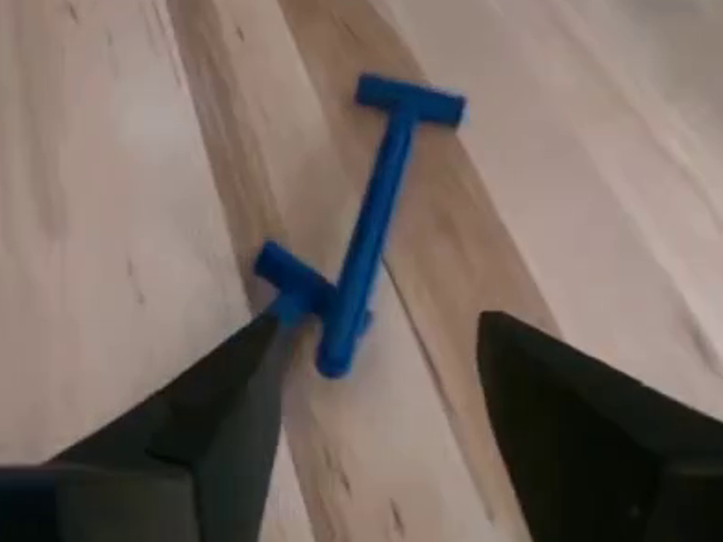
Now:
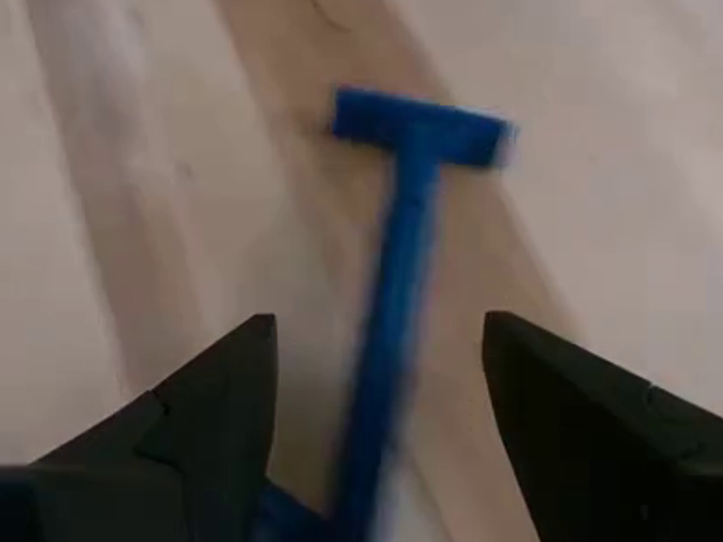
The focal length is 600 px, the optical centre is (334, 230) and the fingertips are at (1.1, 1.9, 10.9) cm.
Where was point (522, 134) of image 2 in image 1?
[470, 104]
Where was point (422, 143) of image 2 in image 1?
[407, 107]
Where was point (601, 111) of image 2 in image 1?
[524, 97]
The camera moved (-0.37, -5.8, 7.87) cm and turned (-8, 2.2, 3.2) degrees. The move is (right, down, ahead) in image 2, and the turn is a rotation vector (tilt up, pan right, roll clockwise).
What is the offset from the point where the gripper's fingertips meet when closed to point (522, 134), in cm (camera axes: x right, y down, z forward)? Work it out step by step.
In image 1: (470, 104)
Lens distortion: small
Corrected for the turn = (470, 104) rotated by (8, -2.2, -3.2) degrees = (441, 8)
Disparity in y = 8 − 134 = -126 px
Pixels from centre = 8 − 230 = -222 px
Depth = (focal length × move down − pixels from centre × move ahead) / disparity = (600 × (-5.8) − (-222) × 7.87) / (-126) = (-3480 − (-1747.14)) / (-126) = -1732.86 / (-126) = 13.8 cm
Right of the camera = (x − centre x) × depth / focal length = (522 − 334) × 13.8 / 600 = 4.3 cm
Down from the camera = (y − centre y) × depth / focal length = (134 − 230) × 13.8 / 600 = -2.2 cm
Offset = (right, down, depth) − fingertips = (4.3, -2.2, 13.8) − (1.1, 1.9, 10.9) = (3.2, -4.1, 2.9) cm
Would closing now pinch that exact spot? no
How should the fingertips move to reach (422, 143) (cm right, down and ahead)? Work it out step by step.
In image 1: (407, 107)
Lens distortion: small
Corrected for the turn = (407, 107) rotated by (8, -2.2, -3.2) degrees = (377, 14)
Disparity in y = 14 − 143 = -129 px
Pixels from centre = 14 − 230 = -216 px
Depth = (focal length × move down − pixels from centre × move ahead) / disparity = (600 × (-5.8) − (-216) × 7.87) / (-129) = (-3480 − (-1699.92)) / (-129) = -1780.08 / (-129) = 13.8 cm
Right of the camera = (x − centre x) × depth / focal length = (422 − 334) × 13.8 / 600 = 2.0 cm
Down from the camera = (y − centre y) × depth / focal length = (143 − 230) × 13.8 / 600 = -2.0 cm
Offset = (right, down, depth) − fingertips = (2.0, -2.0, 13.8) − (1.1, 1.9, 10.9) = (0.9, -3.9, 2.9) cm
Would closing now pinch that exact spot? no
